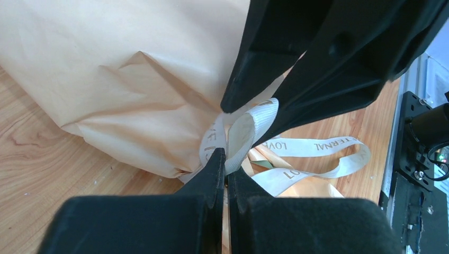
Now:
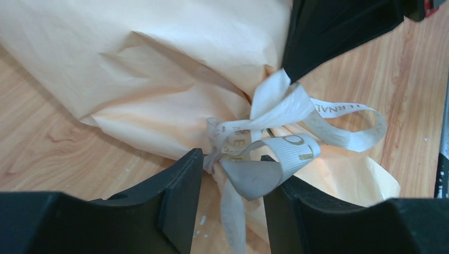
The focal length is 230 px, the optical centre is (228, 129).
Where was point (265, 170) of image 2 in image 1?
moved
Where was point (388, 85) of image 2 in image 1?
[346, 126]
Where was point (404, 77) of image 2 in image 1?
[359, 121]
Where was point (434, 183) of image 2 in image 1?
hidden
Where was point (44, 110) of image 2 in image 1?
[9, 109]
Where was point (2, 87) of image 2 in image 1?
out of view
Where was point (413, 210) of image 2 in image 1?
on the gripper
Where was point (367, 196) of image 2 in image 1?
hidden
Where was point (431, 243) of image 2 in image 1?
on the gripper
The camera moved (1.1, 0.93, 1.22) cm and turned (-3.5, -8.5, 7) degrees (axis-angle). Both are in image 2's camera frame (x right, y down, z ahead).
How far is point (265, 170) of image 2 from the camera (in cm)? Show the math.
Match in image 1: it moved, so can't triangulate
Depth ≈ 10.6 cm
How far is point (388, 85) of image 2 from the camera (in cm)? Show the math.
Match in image 1: (346, 126)
Lens distortion: small
Without the rotation = (346, 126) rotated by (3.5, 8.5, -7) degrees = (391, 93)
Parallax in y = 93 − 85 = 8 px, too small to triangulate
Depth ≈ 30.9 cm
